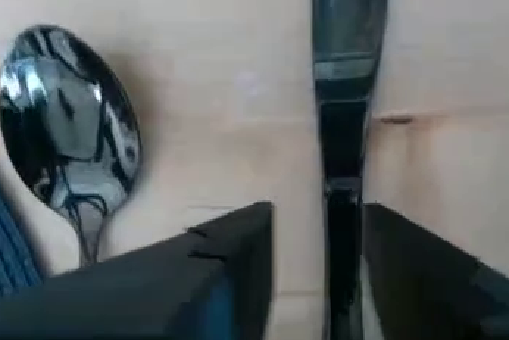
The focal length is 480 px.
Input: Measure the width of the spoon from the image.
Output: 5.0 centimeters.
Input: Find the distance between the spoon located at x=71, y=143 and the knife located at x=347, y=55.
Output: 7.6 centimeters.
